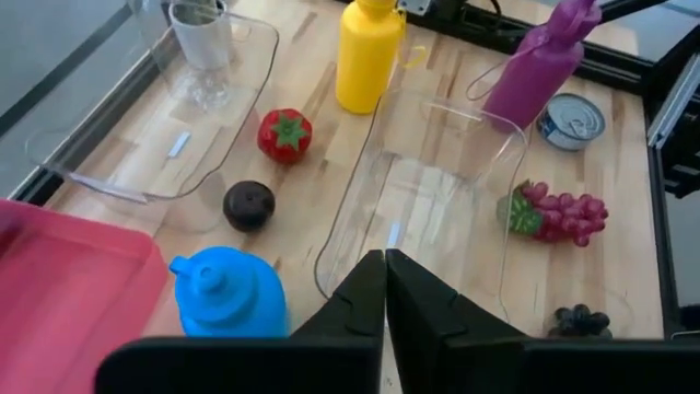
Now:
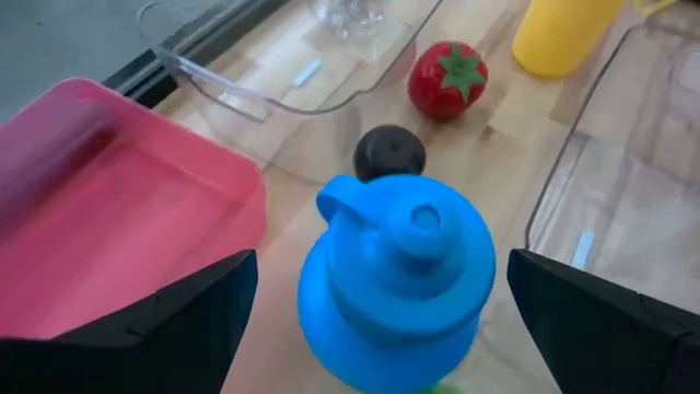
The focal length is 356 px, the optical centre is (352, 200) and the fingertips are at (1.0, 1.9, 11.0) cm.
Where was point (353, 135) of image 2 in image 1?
[219, 193]
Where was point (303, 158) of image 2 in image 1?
[186, 217]
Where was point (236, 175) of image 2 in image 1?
[134, 242]
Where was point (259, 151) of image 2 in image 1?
[152, 216]
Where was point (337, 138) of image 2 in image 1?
[205, 202]
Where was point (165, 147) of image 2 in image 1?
[68, 231]
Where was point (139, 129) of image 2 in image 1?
[41, 223]
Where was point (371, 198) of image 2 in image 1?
[191, 268]
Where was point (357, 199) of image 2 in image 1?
[185, 268]
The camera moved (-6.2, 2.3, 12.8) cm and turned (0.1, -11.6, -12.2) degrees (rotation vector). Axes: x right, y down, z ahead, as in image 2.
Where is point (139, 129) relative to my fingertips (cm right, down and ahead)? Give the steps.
Same point in image 1: (41, 223)
Lens distortion: small
Corrected for the turn = (41, 223) rotated by (-0.1, 11.6, 12.2) degrees = (152, 170)
Shift in y = 170 − 129 = 41 px
Pixels from centre = 170 − 200 = -30 px
Depth = (focal length × move down − pixels from centre × move ahead) ÷ shift = (356 × 2.3 − (-30) × 12.8) ÷ 41 = (818.8 − (-384)) ÷ 41 = 1202.8 ÷ 41 = 29.3 cm
Right of the camera ≈ -17.8 cm
Down from the camera ≈ -5.9 cm
From the fingertips = (right, down, depth) − fingertips = (-17.8, -5.9, 29.3) − (1.0, 1.9, 11.0) = (-18.8, -7.8, 18.3) cm
If I closed now, would that point be between the fingertips? no
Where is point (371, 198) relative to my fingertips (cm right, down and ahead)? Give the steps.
Same point in image 1: (191, 268)
Lens distortion: small
Corrected for the turn = (191, 268) rotated by (-0.1, 11.6, 12.2) degrees = (261, 238)
Shift in x = 261 − 371 = -110 px
Pixels from centre = 261 − 352 = -91 px
Depth = (focal length × move right − pixels from centre × move ahead) ÷ shift = (356 × (-6.2) − (-91) × 12.8) ÷ (-110) = (-2207.2 − (-1164.8)) ÷ (-110) = -1042.4 ÷ (-110) = 9.5 cm
Right of the camera = (x − centre x) × depth ÷ focal length = (371 − 352) × 9.5 ÷ 356 = 0.5 cm
Down from the camera = (y − centre y) × depth ÷ focal length = (198 − 200) × 9.5 ÷ 356 = -0.1 cm
From the fingertips = (right, down, depth) − fingertips = (0.5, -0.1, 9.5) − (1.0, 1.9, 11.0) = (-0.5, -2.0, -1.5) cm
If I closed now, would that point be between the fingertips? no
